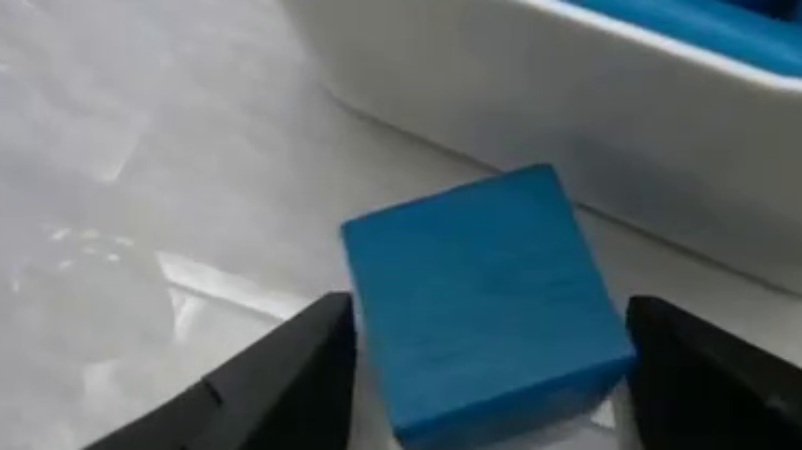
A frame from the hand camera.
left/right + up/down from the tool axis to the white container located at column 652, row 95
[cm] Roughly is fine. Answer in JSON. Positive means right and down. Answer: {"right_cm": 1, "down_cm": -4}
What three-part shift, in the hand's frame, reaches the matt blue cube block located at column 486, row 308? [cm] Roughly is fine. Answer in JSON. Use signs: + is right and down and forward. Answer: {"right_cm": 0, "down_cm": -1, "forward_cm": -2}
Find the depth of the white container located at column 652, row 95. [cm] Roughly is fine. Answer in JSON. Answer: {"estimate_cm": 8}
